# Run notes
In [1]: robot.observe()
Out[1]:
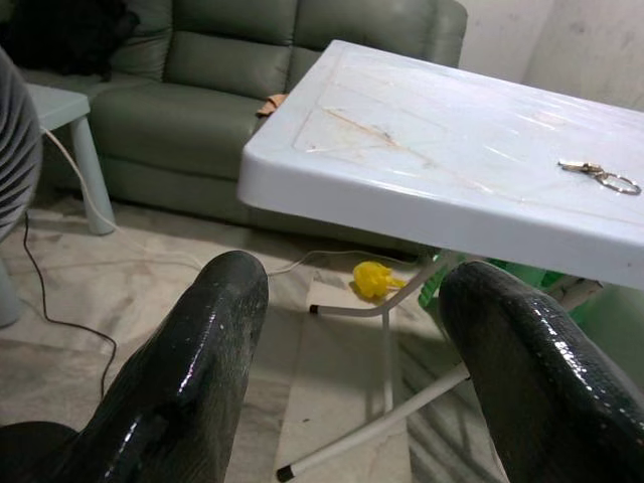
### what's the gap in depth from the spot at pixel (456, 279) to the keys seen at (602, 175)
Approx. 34.4 cm

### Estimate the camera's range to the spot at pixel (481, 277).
Approx. 8.9 cm

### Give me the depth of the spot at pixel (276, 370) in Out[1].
Approx. 103.2 cm

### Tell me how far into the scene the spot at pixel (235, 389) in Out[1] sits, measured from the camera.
Approx. 7.6 cm

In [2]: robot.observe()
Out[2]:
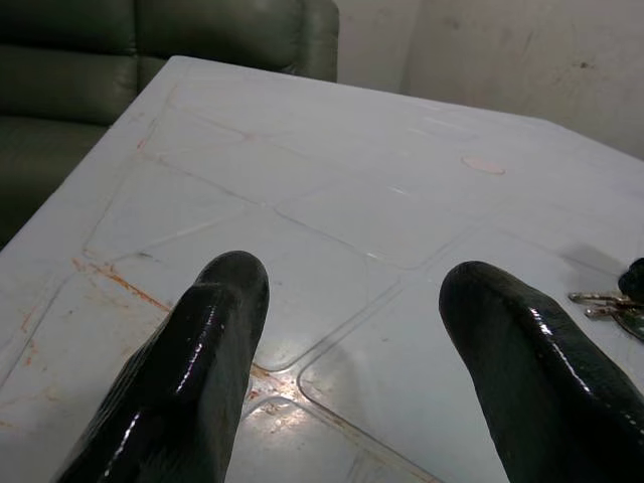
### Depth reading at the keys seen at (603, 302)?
Approx. 25.4 cm

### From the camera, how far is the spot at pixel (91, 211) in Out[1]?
Approx. 131.5 cm

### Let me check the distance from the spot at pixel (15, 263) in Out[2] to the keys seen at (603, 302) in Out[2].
Approx. 32.4 cm

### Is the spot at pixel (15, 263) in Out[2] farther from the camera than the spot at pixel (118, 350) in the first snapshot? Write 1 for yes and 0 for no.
0

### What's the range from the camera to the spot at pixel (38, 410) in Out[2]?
Approx. 13.3 cm

